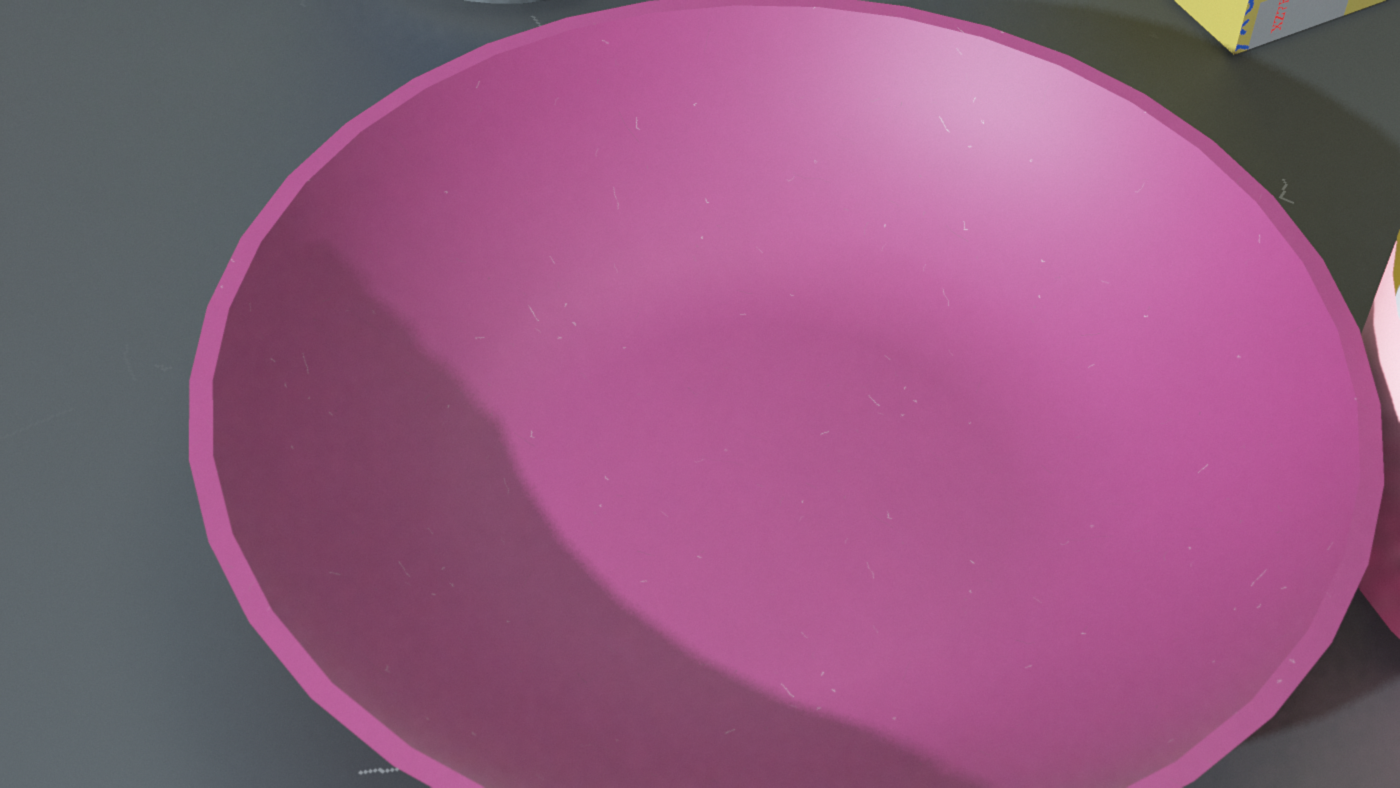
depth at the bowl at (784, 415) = 302 millimeters
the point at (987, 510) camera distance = 291 millimeters
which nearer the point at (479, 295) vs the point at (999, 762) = the point at (999, 762)
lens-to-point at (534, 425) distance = 300 millimeters
